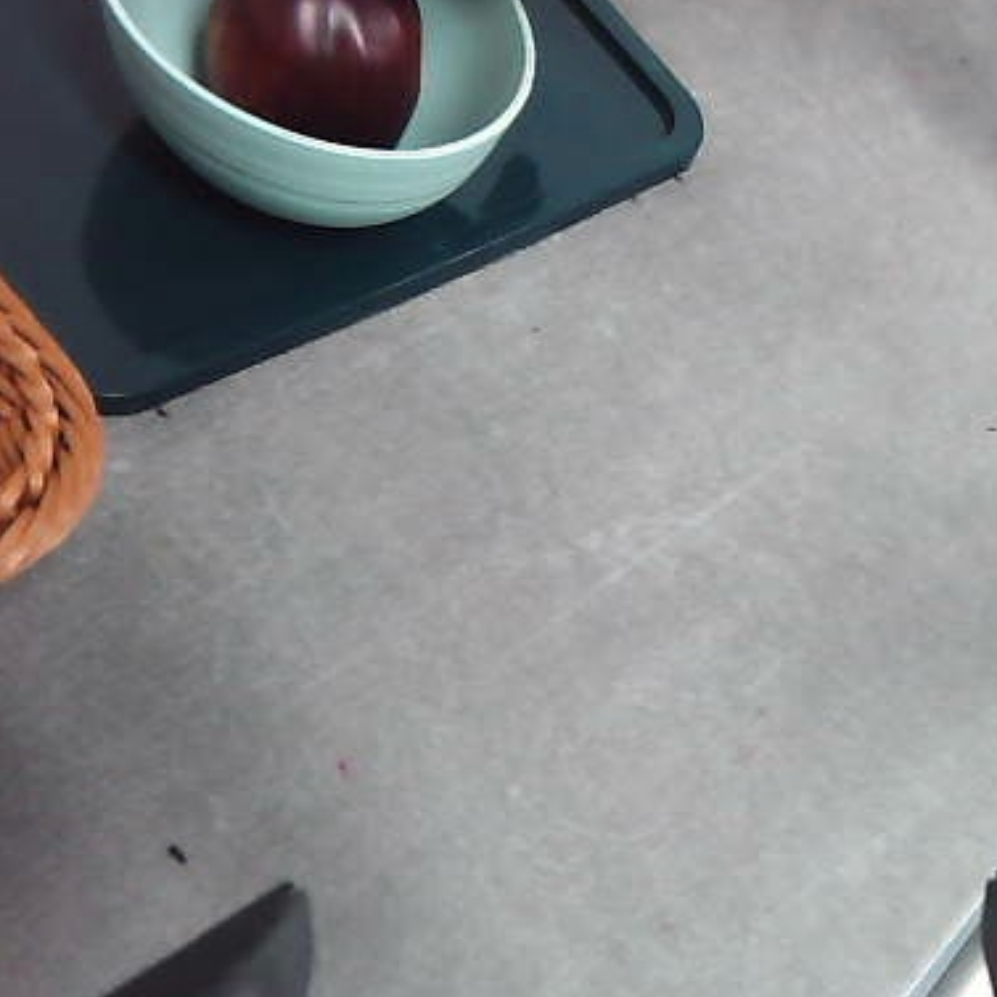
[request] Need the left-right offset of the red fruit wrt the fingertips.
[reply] Left by 93 mm
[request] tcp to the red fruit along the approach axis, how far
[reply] 260 mm
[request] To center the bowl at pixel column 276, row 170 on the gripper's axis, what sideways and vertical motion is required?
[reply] Left by 100 mm, up by 71 mm
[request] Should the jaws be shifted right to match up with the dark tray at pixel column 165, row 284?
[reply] No
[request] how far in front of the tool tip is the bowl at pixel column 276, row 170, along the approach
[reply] 235 mm
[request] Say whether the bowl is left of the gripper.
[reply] Yes
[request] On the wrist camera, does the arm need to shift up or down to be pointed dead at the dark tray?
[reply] Up
